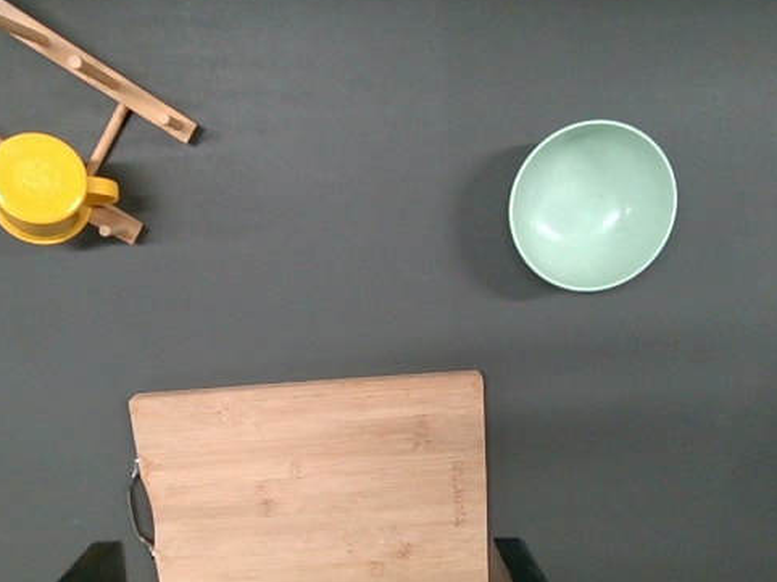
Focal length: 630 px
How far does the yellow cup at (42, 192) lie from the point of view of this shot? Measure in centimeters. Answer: 45.2 centimeters
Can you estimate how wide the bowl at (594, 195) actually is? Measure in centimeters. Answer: 13.1 centimeters
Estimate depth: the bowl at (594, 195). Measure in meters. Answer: 0.539 meters
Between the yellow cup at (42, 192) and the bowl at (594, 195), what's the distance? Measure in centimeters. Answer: 44.4 centimeters
